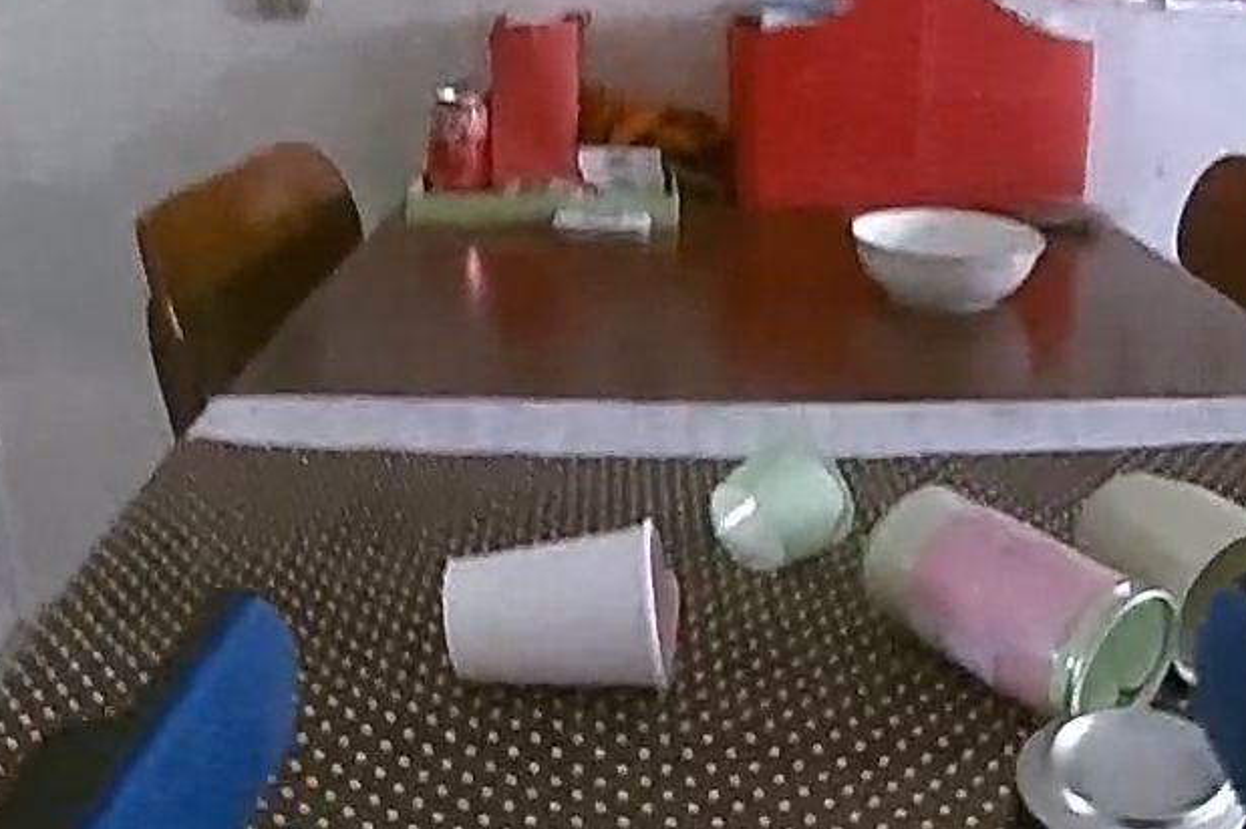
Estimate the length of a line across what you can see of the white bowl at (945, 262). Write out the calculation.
Physical size: about 15.1 cm
Edges: (862, 260), (1037, 260)
Apparent size = 1037 - 862 = 175 px
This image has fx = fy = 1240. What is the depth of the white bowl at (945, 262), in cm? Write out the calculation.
Depth = focal length * physical size / apparent size = 1240 * 15.1 / 175 = 107.0 cm
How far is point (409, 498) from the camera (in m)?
0.675
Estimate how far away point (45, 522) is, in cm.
165.9
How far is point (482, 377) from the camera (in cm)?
86.2
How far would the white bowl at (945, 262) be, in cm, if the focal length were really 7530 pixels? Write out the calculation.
Depth = focal length * physical size / apparent size = 7530 * 15.1 / 175 = 649.7 cm
